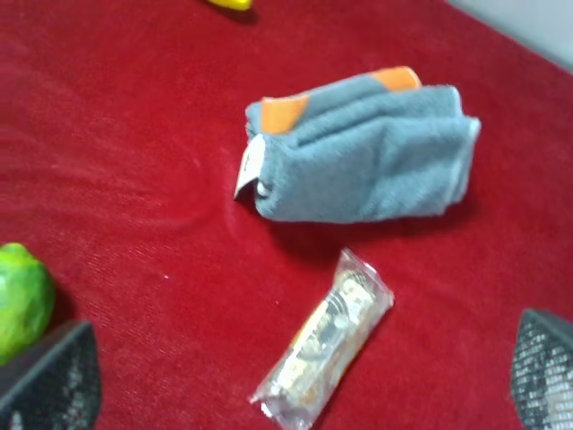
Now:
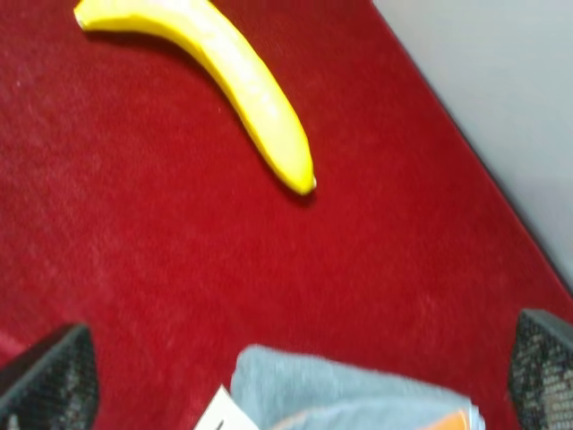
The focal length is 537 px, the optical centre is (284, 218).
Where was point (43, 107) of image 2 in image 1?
[47, 27]
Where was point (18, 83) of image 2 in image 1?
[25, 19]
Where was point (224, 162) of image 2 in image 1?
[184, 20]
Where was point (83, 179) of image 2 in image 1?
[92, 62]
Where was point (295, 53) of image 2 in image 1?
out of view
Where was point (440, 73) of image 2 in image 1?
out of view
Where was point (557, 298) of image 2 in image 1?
[468, 28]
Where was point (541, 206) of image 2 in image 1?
out of view
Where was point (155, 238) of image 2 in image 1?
[157, 83]
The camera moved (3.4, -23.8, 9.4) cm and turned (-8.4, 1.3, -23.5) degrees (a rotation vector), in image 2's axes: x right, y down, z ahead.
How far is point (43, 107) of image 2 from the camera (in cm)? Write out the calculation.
Match in image 1: (47, 27)
Lens distortion: small
Corrected for the turn = (47, 27) rotated by (8.4, -1.3, 23.5) degrees = (135, -159)
Parallax in y = -159 - 107 = -266 px
Pixels from centre = -159 - 218 = -377 px
Depth = (focal length * move down - pixels from centre * move ahead) / parallax = (537 * (-23.8) - (-377) * 9.4) / (-266) = (-12780.6 - (-3543.8)) / (-266) = -9236.8 / (-266) = 34.7 cm
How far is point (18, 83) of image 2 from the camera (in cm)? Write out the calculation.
Match in image 1: (25, 19)
Lens distortion: small
Corrected for the turn = (25, 19) rotated by (8.4, -1.3, 23.5) degrees = (115, -178)
Parallax in y = -178 - 83 = -261 px
Pixels from centre = -178 - 218 = -396 px
Depth = (focal length * move down - pixels from centre * move ahead) / parallax = (537 * (-23.8) - (-396) * 9.4) / (-261) = (-12780.6 - (-3722.4)) / (-261) = -9058.2 / (-261) = 34.7 cm
